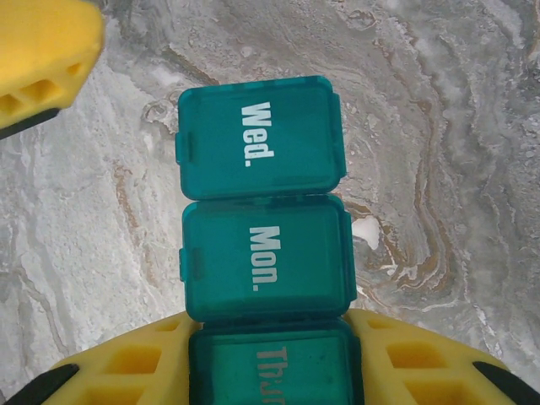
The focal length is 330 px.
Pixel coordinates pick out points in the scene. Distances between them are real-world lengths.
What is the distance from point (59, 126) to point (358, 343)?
14.68 inches

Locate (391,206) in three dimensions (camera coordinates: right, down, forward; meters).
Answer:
(0.077, 0.002, 0.209)

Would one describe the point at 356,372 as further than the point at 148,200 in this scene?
No

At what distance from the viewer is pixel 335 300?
74mm

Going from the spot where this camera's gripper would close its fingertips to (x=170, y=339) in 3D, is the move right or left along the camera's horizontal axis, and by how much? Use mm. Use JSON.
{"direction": "left", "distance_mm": 24}

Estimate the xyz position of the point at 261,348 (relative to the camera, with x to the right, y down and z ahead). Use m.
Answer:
(-0.002, 0.033, 0.074)

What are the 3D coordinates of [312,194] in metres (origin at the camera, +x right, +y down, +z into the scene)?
(0.010, -0.002, 0.078)

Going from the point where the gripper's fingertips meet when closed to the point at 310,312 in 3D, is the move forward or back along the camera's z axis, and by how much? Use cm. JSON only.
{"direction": "back", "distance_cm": 1.8}

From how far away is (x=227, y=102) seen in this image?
3.16 inches

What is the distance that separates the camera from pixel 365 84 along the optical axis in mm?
234

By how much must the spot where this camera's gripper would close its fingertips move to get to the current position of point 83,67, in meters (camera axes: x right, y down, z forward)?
(-0.064, -0.081, 0.016)

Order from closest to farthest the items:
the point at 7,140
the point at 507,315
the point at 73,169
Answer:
the point at 507,315
the point at 73,169
the point at 7,140

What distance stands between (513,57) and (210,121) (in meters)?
0.219

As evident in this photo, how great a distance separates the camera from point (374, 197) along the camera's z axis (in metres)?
0.215

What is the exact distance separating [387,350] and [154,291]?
8.70 inches

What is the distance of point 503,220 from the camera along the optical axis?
0.187 metres

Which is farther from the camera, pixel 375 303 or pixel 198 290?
pixel 375 303

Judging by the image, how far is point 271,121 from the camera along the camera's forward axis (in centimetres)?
7.8

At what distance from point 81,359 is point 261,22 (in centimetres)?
28.4

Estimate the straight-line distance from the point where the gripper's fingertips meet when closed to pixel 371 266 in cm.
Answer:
12.8

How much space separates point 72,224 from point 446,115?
319mm

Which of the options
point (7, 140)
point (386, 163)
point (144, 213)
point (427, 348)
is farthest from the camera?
point (7, 140)

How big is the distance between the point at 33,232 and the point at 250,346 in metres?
0.330

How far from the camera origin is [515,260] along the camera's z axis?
18.0 centimetres

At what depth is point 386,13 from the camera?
24.1 cm

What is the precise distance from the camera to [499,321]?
0.176 metres

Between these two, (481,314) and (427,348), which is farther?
(481,314)
